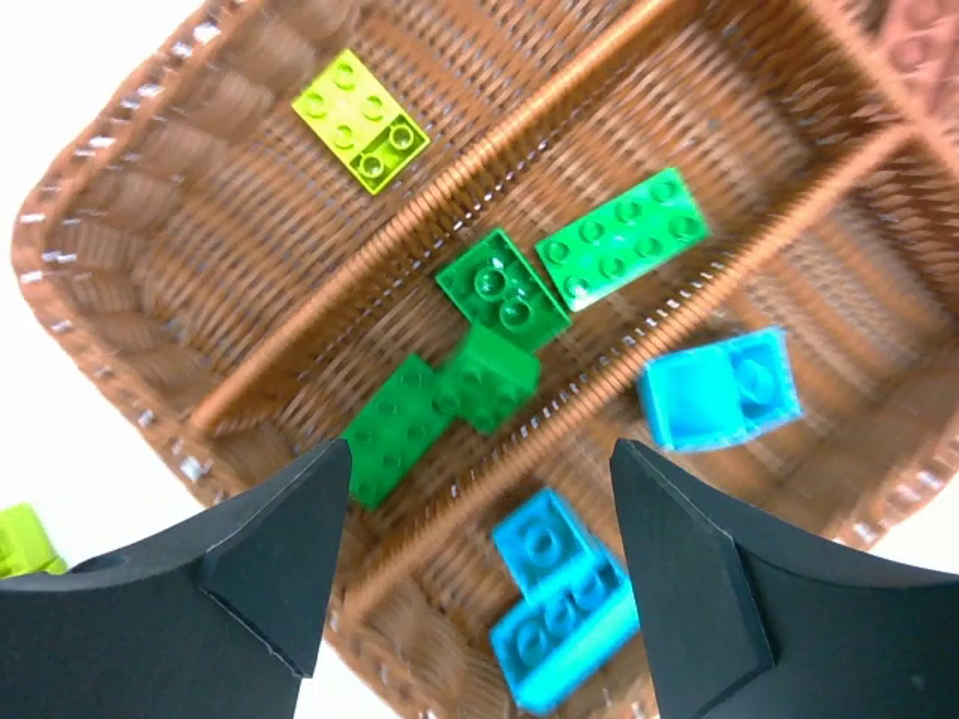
### To push the green brick near (654, 220) off the farther of the photo's left and right edges, which side of it do I poke, left or right?
right

### Dragging the mouse pointer from the small dark green lego near (490, 378) to the green brick near (654, 220) in this image, which way would it move, right or left?
right

### Is a rightward sweep from the image centre the one that risks meeting the brown woven wicker tray near (231, 288)?
no

